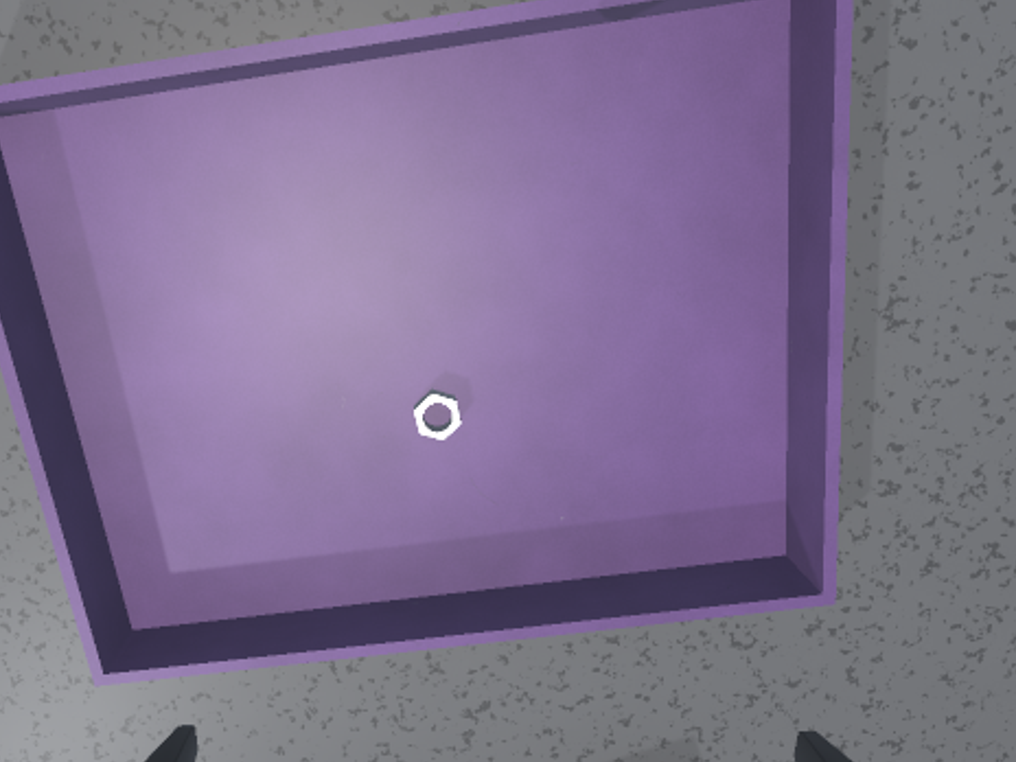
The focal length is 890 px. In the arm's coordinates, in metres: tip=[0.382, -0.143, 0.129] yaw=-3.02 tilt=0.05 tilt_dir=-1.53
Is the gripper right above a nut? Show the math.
Nut: pixel (436, 430)
Where the gripper would land: (460, 455)
Gap right in the image: about -0.008 m
Gap up in the image: about 0.010 m
Image right, in the arm's axes = (cos(yaw), sin(yaw)) = (cos(-3.02), sin(-3.02)) = (-0.993, -0.121)
Image up, in the arm's axes = (-sin(yaw), cos(yaw)) = (0.121, -0.993)
Move = gap right * image right + gap up * image up = -0.008 * (-0.993, -0.121) + 0.010 * (0.121, -0.993) = (0.009, -0.009) m
Target = tip + move = (0.382, -0.143) + (0.009, -0.009) = (0.391, -0.152) m
Length of the move = sqrt(0.009^2 + (-0.009)^2) = 0.013 m
Lined up (within 0.02 m)? 0.013 < 0.02, so yes
